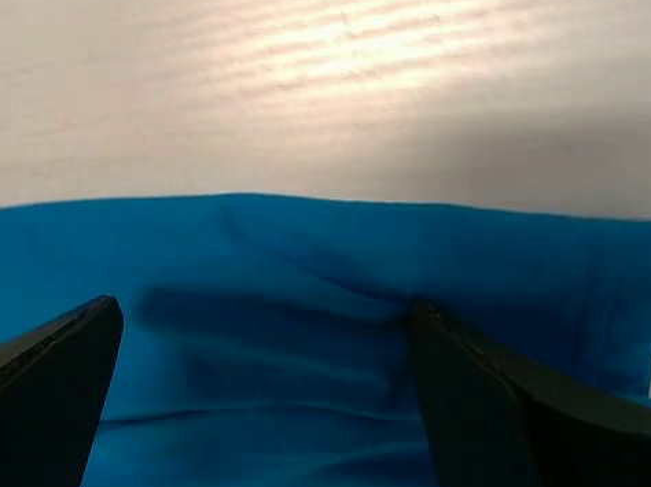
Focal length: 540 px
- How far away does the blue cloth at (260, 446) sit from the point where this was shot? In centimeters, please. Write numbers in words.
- Seventeen centimetres.
